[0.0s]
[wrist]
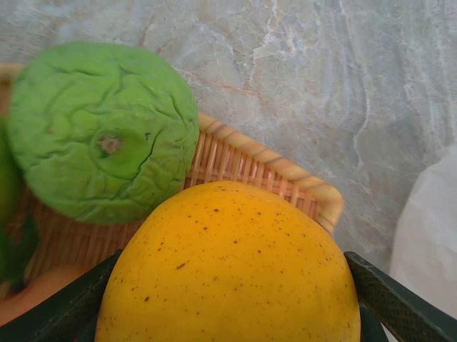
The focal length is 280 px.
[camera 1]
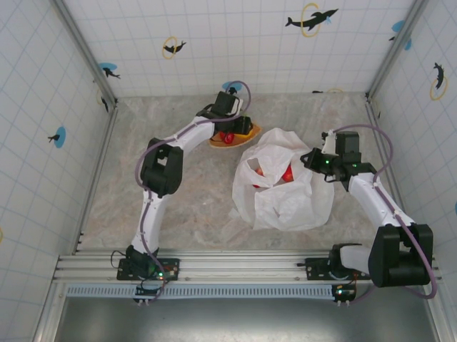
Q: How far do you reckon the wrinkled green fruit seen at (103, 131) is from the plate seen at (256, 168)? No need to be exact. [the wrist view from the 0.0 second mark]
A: I get 83 millimetres.
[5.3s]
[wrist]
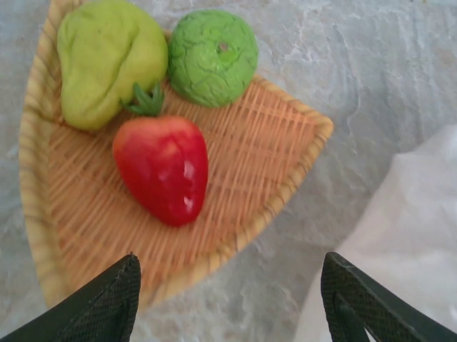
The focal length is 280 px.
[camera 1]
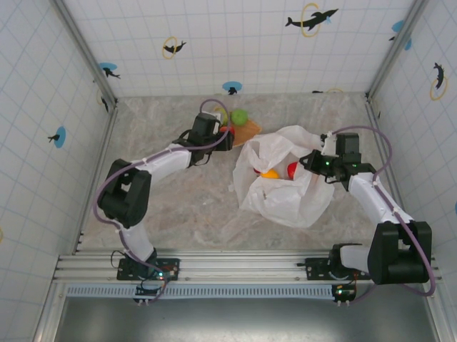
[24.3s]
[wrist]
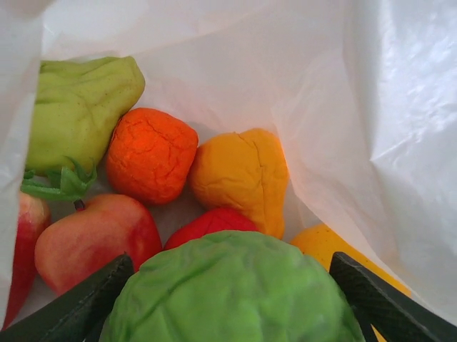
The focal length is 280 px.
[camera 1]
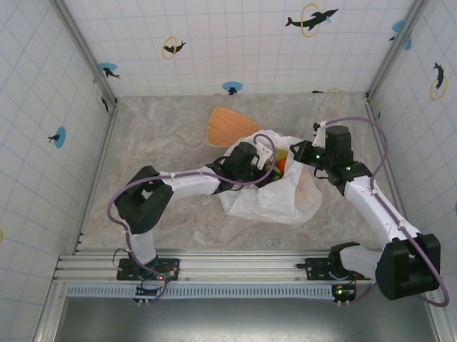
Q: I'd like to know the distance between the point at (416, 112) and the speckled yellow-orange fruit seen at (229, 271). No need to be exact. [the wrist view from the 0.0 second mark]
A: About 246 millimetres.
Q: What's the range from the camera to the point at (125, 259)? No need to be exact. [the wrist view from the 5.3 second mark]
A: It's about 86 millimetres away.
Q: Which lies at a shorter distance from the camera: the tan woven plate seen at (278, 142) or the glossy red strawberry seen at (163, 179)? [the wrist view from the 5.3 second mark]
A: Closer: the glossy red strawberry
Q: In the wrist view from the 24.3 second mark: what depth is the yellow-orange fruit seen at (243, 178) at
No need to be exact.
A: It's about 169 millimetres away.
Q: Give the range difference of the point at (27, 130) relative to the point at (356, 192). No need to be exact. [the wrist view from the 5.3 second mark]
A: -107 millimetres.
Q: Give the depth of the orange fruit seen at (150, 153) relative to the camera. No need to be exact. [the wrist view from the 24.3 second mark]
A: 159 millimetres.
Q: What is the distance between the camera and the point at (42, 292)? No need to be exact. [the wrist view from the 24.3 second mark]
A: Roughly 153 millimetres from the viewpoint.
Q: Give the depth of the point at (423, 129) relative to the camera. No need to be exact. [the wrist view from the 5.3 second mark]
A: It's about 339 millimetres away.
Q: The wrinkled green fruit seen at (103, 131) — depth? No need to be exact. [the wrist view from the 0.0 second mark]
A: It's 84 millimetres away.
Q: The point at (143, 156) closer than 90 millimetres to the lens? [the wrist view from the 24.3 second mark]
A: No.
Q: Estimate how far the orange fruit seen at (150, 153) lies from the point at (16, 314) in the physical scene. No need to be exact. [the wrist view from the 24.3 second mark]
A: Around 107 millimetres, point to point.
